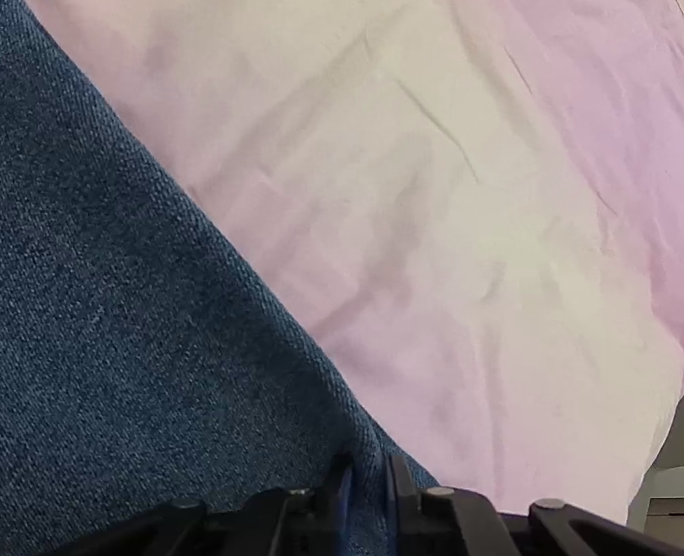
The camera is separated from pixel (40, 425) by 9.3 centimetres.
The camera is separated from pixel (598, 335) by 27.8 centimetres.
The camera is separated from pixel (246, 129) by 16.0 centimetres.
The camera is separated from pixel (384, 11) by 21.4 centimetres.
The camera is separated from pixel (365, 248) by 18.0 centimetres.
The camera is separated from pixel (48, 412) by 9.5 centimetres.
